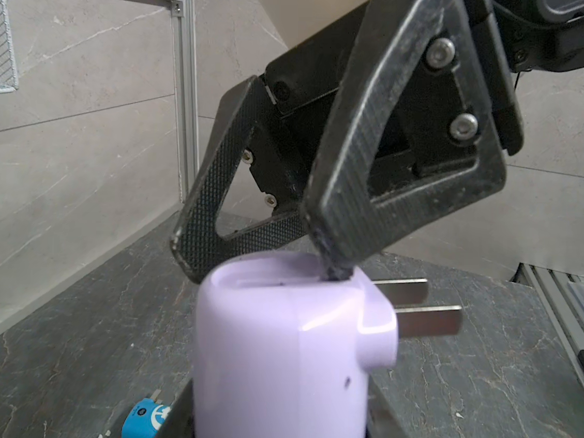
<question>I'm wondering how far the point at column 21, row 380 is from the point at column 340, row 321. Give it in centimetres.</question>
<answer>About 47.5 centimetres.</answer>
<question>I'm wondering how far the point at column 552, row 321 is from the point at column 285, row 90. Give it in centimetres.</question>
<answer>About 61.3 centimetres.</answer>
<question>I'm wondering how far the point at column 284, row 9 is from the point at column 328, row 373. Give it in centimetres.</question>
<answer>About 12.4 centimetres.</answer>
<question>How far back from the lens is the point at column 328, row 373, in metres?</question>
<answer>About 0.065 metres.</answer>
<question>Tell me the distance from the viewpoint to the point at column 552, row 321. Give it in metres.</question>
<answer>About 0.557 metres.</answer>
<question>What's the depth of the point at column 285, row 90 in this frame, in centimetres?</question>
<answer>About 13.7 centimetres.</answer>
